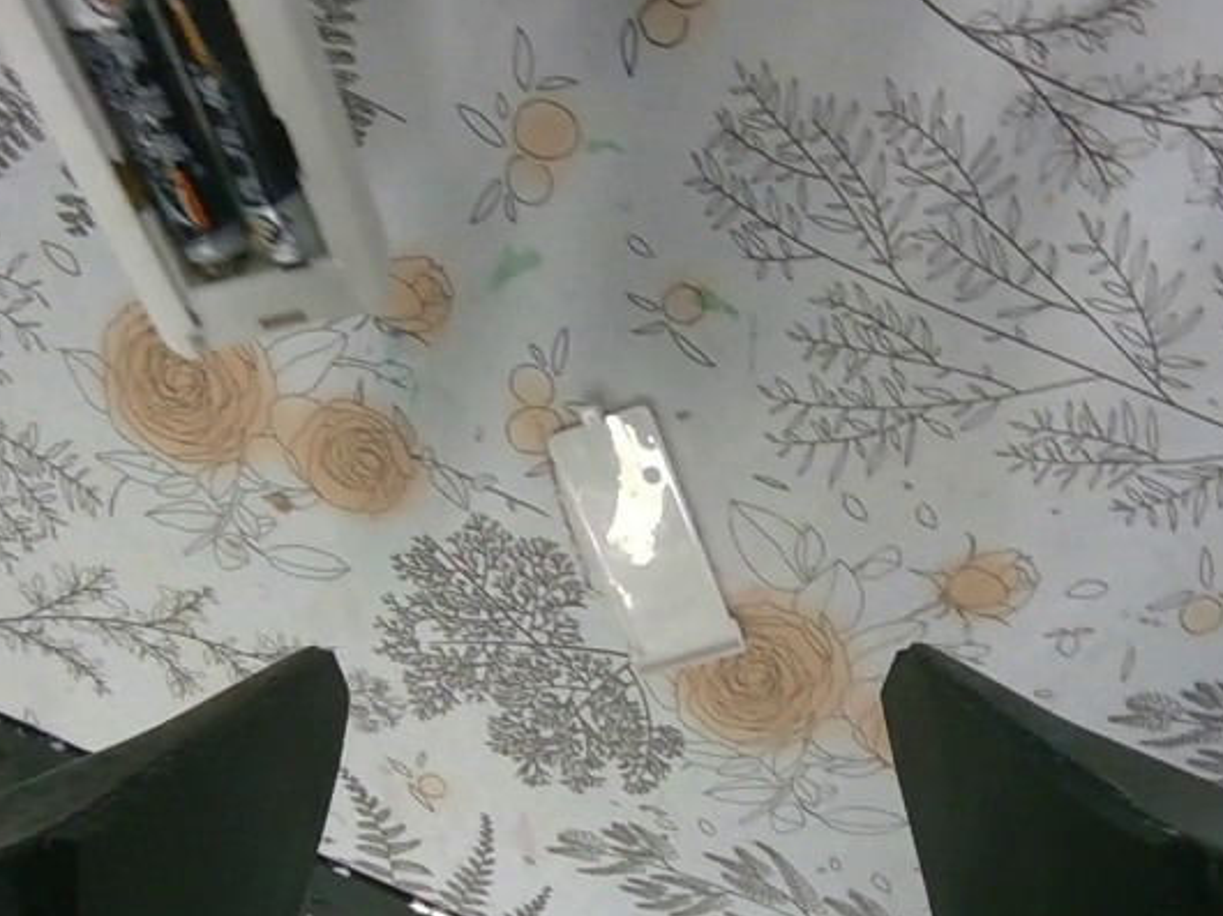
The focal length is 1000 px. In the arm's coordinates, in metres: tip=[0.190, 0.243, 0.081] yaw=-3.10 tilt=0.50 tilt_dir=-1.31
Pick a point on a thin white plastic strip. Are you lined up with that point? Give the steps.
Thin white plastic strip: at (640, 541)
Going straight down, the gripper lands at: (658, 496)
Offset right in the picture ~ -0.003 m
Offset up in the picture ~ -0.012 m
Picture right, in the arm's axes = (cos(yaw), sin(yaw)) = (cos(-3.10), sin(-3.10)) = (-0.999, -0.042)
Picture up, in the arm's axes = (-sin(yaw), cos(yaw)) = (0.042, -0.999)
Move = offset right * picture right + offset up * picture up = -0.003 * (-0.999, -0.042) + (-0.012) * (0.042, -0.999) = (0.002, 0.012) m
Target = tip + move = (0.190, 0.243) + (0.002, 0.012) = (0.192, 0.255) m
Length of the move = sqrt(0.002**2 + 0.012**2) = 0.012 m
Lined up (within 0.02 m)? 0.012 < 0.02, so yes
